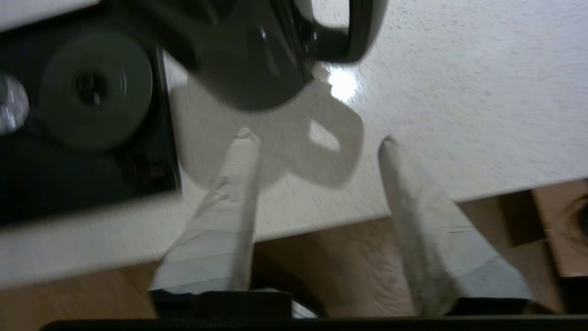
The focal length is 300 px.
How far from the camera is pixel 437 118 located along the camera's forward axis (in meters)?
0.294

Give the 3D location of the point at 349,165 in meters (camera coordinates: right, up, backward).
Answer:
(0.055, 0.002, -0.299)

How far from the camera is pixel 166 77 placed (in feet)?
1.115

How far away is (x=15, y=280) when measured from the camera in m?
0.346

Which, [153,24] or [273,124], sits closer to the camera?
[153,24]

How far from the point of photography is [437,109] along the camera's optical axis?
295 mm

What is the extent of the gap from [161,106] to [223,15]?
7.62 inches

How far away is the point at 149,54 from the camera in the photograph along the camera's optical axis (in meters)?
0.335

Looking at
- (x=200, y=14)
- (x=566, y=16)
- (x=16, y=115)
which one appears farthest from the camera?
(x=16, y=115)

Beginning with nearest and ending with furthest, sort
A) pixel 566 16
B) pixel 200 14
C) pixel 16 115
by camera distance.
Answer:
1. pixel 200 14
2. pixel 566 16
3. pixel 16 115

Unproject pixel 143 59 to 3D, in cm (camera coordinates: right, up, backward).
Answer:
(-16.9, 12.0, -32.7)

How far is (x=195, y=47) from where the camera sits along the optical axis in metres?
0.190

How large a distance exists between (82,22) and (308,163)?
0.337 m

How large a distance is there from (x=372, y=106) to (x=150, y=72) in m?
0.244

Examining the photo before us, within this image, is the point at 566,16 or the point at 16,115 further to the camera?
the point at 16,115

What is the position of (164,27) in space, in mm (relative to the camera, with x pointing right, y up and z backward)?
(-74, 79, -166)

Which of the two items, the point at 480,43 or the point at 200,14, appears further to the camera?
the point at 480,43

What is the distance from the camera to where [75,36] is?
1.196ft

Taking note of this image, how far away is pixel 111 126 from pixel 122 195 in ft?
0.256

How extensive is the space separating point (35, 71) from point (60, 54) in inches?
2.24

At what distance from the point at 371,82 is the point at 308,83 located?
65 millimetres

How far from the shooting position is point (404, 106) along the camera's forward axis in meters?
0.300

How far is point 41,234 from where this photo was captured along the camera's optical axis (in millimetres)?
348
